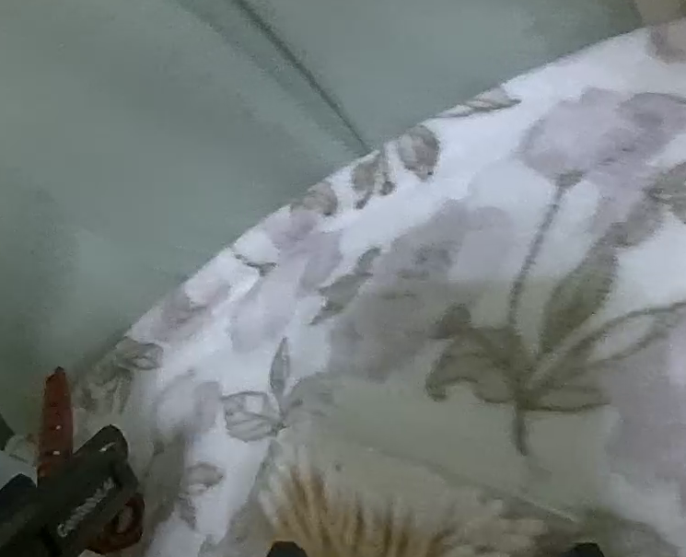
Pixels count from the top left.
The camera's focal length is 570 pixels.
Prompt: Between the spot at pixel [585, 318] and the spot at pixel [596, 169], what's the distance? [inches] Return JSON.
Response: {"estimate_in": 2}

Prompt: Between the spot at pixel [270, 227] and the spot at pixel [133, 282], what's the distance? [inches] Return JSON.
Response: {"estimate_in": 4}

Prompt: Between the spot at pixel [530, 357] and the spot at pixel [493, 303], what's the distance? [inches] Return JSON.
Response: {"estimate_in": 1}

Prompt: the spot at pixel [632, 325] vs the spot at pixel [493, 303], which is further away
Return JSON.
Response: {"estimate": "spot at pixel [493, 303]"}

